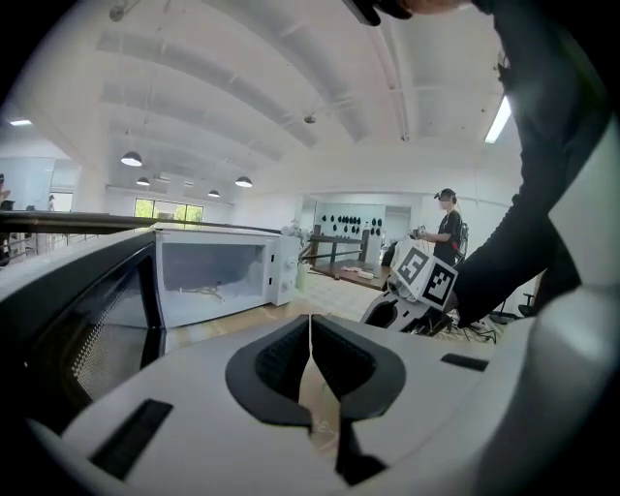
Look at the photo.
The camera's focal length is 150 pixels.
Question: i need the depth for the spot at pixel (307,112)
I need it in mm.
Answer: About 2462 mm.

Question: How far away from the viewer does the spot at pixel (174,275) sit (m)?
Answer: About 0.383 m.

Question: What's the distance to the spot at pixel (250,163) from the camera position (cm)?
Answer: About 428.1 cm.

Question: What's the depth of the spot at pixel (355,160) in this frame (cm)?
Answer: About 318.5 cm.

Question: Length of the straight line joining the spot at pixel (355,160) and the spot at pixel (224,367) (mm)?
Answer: About 3960 mm.

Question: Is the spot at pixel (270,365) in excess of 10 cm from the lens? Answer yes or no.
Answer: No.

